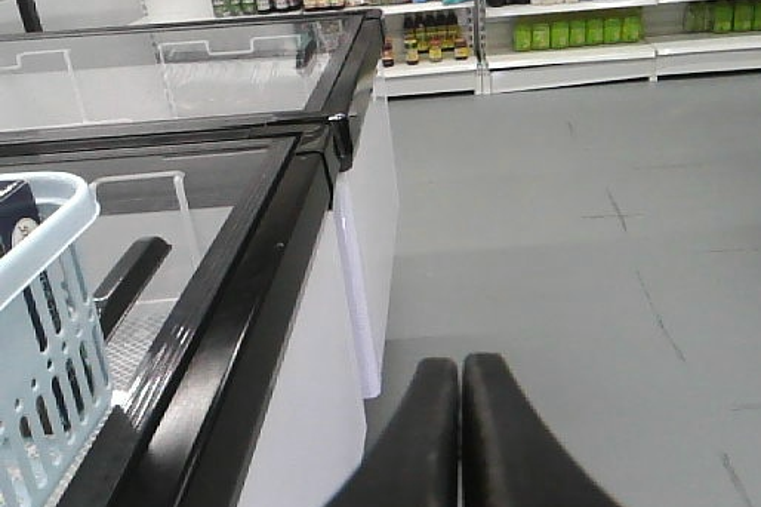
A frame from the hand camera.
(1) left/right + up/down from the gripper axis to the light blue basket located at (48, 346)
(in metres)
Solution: 0.224 metres left, then 0.144 metres down
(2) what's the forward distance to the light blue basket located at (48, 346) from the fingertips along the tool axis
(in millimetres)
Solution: 261 millimetres
